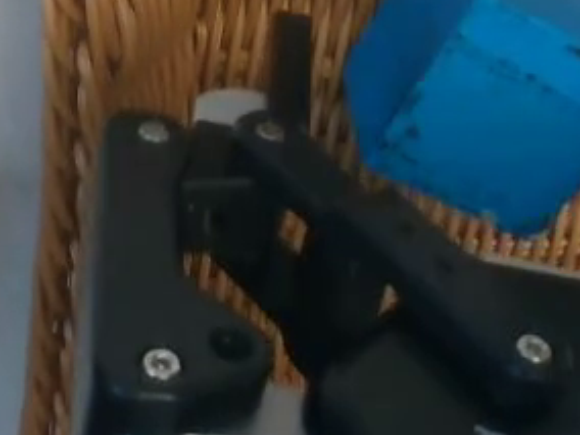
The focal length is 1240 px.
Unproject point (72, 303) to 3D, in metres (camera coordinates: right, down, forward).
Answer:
(-0.053, 0.021, 0.309)

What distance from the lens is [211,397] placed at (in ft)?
0.467

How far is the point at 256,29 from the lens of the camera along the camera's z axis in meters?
0.322

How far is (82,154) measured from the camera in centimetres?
28.6

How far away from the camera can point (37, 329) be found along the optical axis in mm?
314

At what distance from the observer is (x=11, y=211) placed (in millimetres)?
366

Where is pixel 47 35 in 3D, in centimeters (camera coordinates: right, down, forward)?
(-5.2, -3.9, 27.2)

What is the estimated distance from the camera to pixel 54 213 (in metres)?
0.293

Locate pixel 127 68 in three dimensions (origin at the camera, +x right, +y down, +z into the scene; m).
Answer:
(-0.037, -0.034, 0.286)

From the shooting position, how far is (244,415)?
0.148 meters

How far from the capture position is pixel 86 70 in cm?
27.5

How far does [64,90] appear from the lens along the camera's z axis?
27.8 cm
